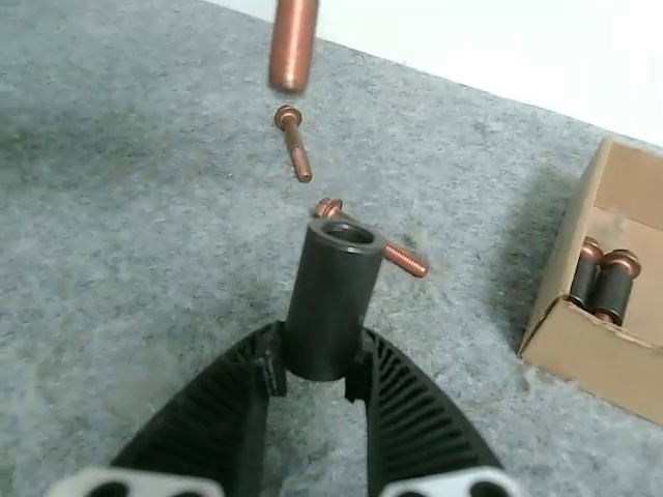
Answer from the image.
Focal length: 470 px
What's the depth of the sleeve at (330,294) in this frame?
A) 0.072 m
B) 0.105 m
B

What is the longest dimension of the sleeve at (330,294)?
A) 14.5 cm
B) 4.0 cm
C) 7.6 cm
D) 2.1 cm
B

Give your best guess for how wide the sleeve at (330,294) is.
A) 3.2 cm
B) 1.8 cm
B

